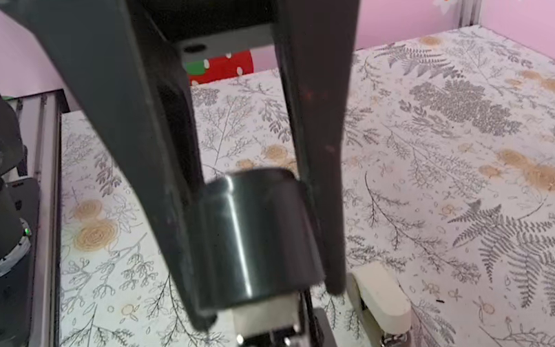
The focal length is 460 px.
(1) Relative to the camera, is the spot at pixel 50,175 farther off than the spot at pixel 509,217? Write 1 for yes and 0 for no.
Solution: 1
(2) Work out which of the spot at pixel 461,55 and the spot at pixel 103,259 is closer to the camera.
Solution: the spot at pixel 103,259
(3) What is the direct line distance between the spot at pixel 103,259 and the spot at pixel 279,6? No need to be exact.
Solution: 38 centimetres
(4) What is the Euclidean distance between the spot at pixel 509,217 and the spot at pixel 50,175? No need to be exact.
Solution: 48 centimetres
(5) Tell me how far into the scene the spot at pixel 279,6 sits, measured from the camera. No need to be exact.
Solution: 10 centimetres
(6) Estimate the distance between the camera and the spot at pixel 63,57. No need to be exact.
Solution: 10 centimetres
